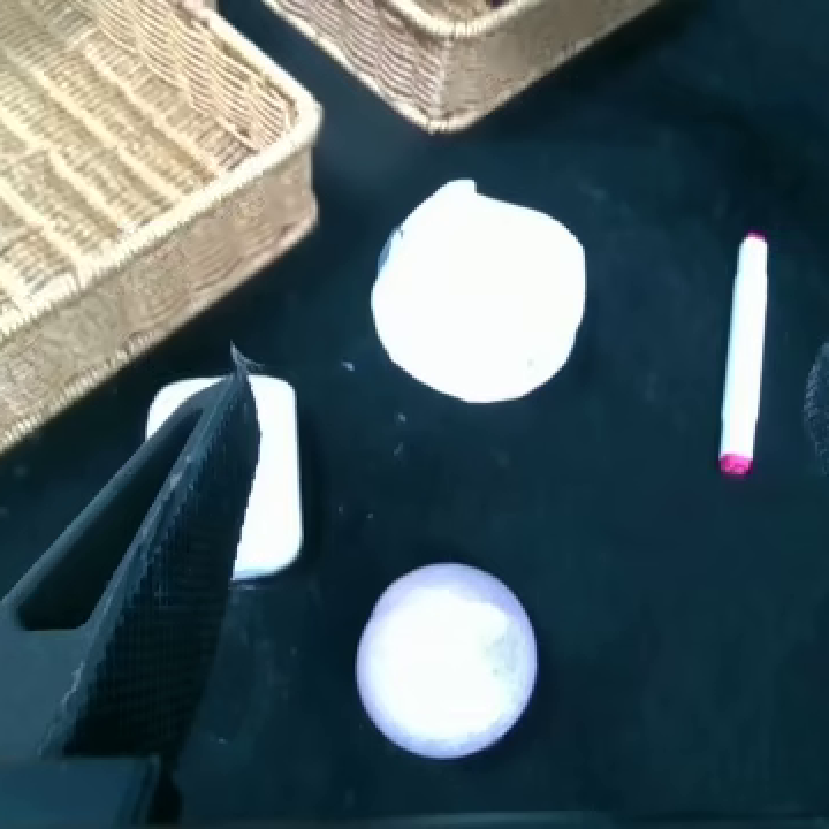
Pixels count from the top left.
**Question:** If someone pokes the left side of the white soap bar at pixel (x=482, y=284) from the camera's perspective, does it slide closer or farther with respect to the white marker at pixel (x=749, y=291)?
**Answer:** Closer

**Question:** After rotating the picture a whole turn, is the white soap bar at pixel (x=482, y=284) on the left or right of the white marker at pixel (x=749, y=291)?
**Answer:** Left

